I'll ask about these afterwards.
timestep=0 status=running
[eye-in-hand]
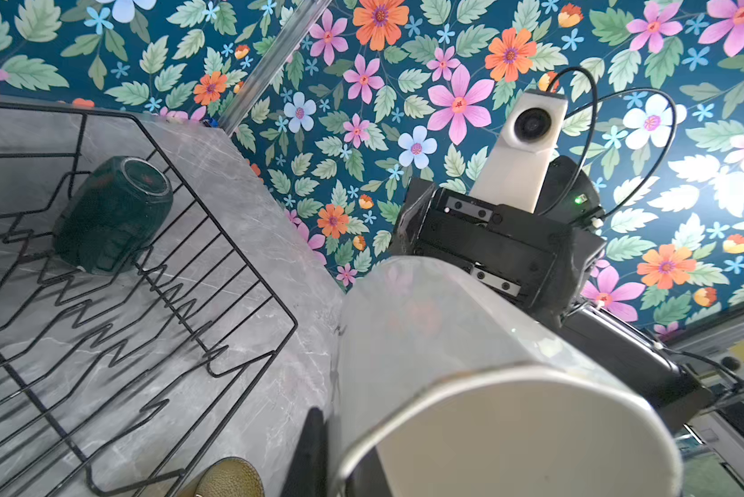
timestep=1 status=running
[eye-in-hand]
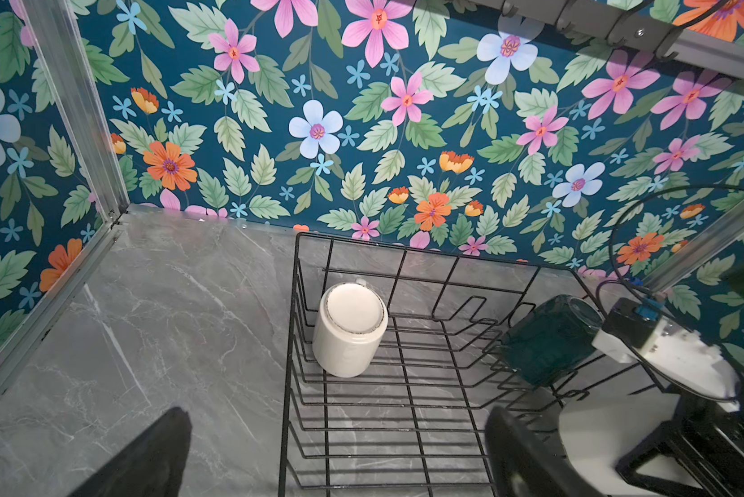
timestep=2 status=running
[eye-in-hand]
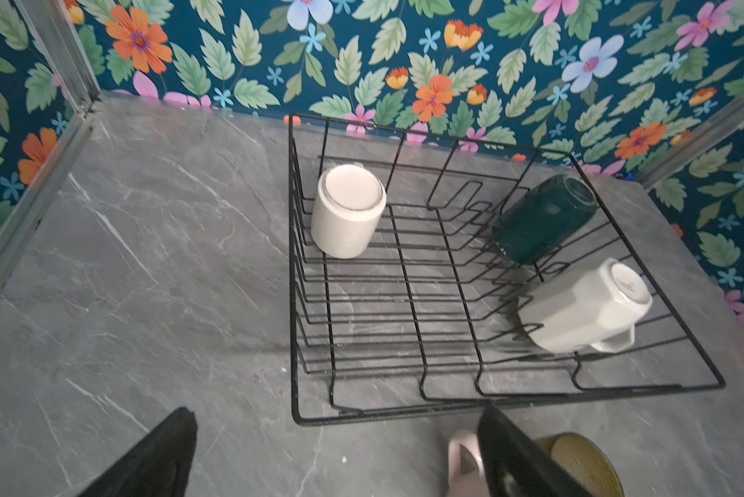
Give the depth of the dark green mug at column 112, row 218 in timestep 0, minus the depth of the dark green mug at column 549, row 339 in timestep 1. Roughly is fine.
-10 cm
